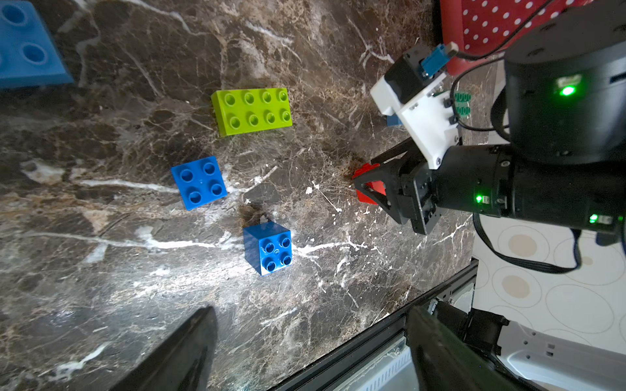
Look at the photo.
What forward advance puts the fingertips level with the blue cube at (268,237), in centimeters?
Around 9 centimeters forward.

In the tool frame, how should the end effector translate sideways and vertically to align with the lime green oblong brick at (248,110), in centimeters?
The alignment correction needed for the lime green oblong brick at (248,110) in the gripper's own frame is 5 centimeters left and 6 centimeters up.

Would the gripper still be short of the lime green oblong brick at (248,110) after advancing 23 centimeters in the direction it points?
Nope

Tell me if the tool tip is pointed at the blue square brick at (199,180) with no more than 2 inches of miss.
Nope

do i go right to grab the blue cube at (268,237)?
Nope

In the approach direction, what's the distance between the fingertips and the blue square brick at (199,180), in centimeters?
Looks like 9 centimeters.

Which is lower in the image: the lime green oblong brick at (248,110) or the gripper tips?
In the image, the gripper tips appear lower than the lime green oblong brick at (248,110).

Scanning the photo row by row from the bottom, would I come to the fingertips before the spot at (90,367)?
Nope.

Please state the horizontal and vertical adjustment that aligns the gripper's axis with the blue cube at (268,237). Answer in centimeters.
Aligning the claw with the blue cube at (268,237) in the tool frame takes 4 centimeters left and 3 centimeters down.

